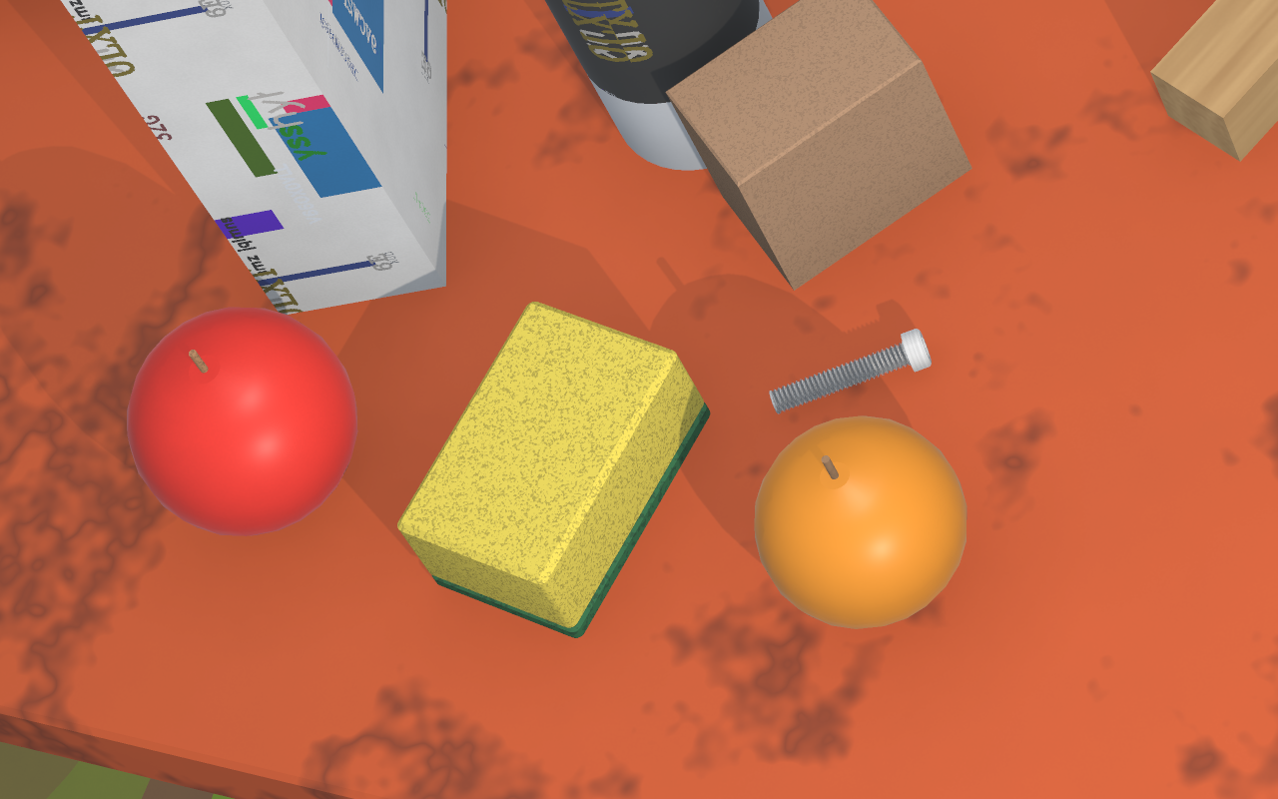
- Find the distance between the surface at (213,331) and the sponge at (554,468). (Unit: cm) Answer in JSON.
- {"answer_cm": 12}
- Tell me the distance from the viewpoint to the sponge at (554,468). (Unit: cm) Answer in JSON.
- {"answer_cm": 167}
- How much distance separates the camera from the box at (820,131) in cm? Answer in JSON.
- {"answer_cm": 167}
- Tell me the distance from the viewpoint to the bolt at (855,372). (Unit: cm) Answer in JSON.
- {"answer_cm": 169}
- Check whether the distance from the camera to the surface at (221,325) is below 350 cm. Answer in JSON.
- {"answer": true}
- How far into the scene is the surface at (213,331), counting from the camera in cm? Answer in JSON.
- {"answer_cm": 170}
